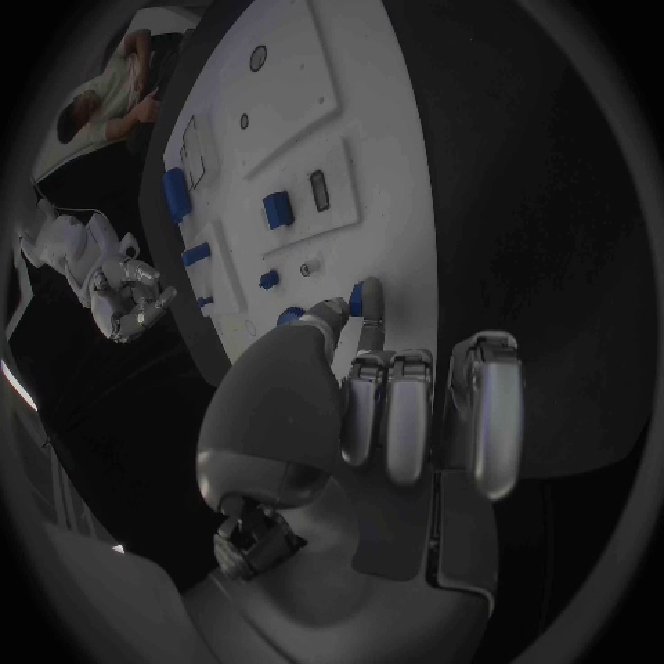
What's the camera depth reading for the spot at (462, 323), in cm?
12.9 centimetres
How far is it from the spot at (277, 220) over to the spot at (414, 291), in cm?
11.5 centimetres
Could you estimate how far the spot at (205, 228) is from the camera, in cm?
20.0 centimetres
